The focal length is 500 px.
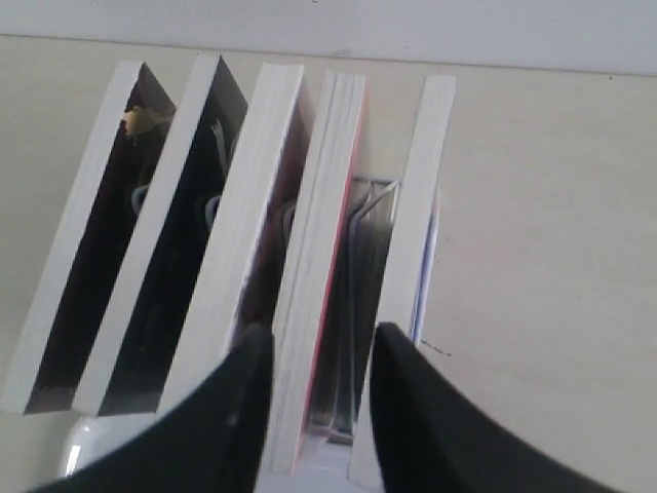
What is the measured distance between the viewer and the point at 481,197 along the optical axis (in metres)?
0.388

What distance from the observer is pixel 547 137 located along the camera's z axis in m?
0.394

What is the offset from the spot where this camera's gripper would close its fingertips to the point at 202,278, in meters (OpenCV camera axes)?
(-0.044, -0.013, 0.061)

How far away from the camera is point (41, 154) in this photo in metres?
0.464

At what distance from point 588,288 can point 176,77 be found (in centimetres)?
38.3

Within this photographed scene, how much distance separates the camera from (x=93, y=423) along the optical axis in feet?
1.237

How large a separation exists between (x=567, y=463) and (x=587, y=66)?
0.292m

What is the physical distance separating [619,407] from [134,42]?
0.502 m

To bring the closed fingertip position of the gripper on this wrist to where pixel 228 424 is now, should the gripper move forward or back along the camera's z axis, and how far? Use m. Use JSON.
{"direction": "back", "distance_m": 0.045}

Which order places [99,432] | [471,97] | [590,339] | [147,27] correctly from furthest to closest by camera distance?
[147,27]
[471,97]
[99,432]
[590,339]

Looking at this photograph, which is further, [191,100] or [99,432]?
[99,432]

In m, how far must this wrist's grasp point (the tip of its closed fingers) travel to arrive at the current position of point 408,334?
0.053

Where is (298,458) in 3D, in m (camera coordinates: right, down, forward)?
(-0.009, 0.074, 0.163)

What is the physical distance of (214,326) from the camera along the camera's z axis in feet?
0.576

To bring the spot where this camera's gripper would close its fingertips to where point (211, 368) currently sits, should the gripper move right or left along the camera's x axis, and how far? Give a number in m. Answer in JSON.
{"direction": "left", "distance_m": 0.038}

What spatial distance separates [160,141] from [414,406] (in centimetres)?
19.4

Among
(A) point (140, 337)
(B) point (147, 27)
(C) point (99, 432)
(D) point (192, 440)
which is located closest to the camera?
(D) point (192, 440)

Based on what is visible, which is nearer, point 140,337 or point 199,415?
point 199,415

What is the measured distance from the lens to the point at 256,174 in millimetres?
191

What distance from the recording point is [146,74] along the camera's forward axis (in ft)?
0.728

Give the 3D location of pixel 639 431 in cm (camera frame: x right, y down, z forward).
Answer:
(19.9, 13.1, 32.5)

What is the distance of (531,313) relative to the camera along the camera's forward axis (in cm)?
35.7

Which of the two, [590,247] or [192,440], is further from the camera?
[590,247]

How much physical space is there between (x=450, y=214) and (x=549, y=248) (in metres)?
0.074

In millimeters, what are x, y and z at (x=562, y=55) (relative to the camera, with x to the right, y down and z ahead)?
(182, -131, 395)

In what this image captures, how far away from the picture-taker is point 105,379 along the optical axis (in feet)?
0.577

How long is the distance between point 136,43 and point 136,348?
0.384 metres
